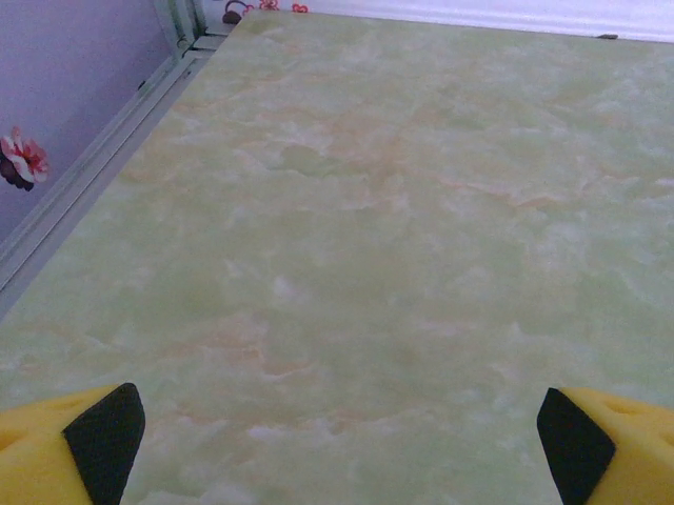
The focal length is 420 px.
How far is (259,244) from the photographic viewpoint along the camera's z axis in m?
0.231

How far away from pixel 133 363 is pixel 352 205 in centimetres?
14.2

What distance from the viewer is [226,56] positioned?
357 millimetres

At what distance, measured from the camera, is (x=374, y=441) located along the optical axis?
168 millimetres

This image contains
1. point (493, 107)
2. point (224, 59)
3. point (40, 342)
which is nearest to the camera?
point (40, 342)

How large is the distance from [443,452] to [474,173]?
17.0 centimetres

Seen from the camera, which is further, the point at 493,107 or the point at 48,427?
the point at 493,107

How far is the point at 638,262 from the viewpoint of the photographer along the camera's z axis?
21.9 centimetres

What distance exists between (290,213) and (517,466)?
16.8 centimetres

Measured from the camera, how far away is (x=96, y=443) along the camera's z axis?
77mm

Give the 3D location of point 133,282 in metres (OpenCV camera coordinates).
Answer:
(-0.107, 0.016, 0.217)

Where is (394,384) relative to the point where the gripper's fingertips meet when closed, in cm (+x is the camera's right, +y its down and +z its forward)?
(2.4, 2.9, 8.7)

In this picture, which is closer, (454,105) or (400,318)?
(400,318)

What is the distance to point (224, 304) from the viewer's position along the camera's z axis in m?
0.208

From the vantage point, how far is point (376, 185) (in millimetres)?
257

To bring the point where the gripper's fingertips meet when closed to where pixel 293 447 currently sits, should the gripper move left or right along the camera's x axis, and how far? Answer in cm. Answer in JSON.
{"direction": "left", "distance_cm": 1.9}

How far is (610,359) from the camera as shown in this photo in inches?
7.36

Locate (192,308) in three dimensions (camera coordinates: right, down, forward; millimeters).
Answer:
(-73, 28, 207)

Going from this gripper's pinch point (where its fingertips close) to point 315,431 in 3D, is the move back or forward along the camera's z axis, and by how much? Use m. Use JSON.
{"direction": "forward", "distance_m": 0.076}

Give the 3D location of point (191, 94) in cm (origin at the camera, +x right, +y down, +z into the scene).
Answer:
(-11.4, -12.4, 32.2)

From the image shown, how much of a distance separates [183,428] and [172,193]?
14.4cm

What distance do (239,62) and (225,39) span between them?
4.5 cm

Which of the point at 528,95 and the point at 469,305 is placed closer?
the point at 469,305

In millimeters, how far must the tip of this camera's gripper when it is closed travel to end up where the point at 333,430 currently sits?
88

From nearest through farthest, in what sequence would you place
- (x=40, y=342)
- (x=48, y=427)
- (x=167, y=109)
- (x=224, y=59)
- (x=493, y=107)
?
(x=48, y=427) → (x=40, y=342) → (x=493, y=107) → (x=167, y=109) → (x=224, y=59)

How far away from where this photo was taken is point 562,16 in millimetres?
362

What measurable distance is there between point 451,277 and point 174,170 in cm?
18.6
